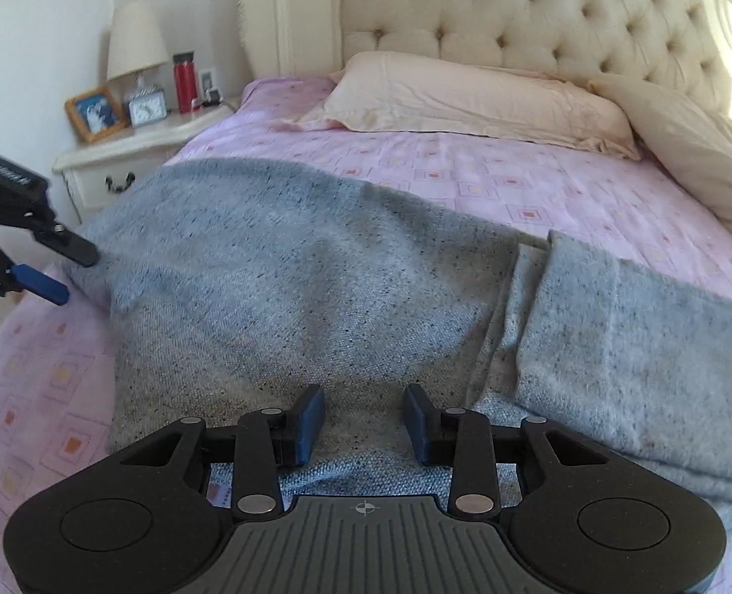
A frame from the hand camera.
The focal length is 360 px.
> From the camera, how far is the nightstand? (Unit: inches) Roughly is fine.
In camera coordinates, the nightstand has a depth of 28 inches.
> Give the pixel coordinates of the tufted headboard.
540,26
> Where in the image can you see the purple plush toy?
I can't find the purple plush toy in this picture.
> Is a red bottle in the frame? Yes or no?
yes
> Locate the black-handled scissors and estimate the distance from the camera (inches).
I can't spot any black-handled scissors.
